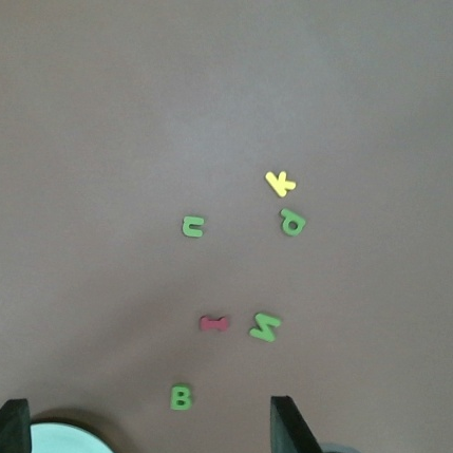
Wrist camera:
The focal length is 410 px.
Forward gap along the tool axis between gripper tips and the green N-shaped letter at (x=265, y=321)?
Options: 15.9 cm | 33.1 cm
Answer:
33.1 cm
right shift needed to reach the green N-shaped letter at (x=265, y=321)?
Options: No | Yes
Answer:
Yes
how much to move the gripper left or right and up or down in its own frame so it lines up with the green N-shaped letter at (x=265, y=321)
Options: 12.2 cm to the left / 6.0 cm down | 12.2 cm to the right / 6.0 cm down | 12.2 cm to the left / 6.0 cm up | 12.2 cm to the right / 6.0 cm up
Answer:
12.2 cm to the right / 6.0 cm down
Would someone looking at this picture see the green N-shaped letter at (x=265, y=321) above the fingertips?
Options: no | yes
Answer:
yes
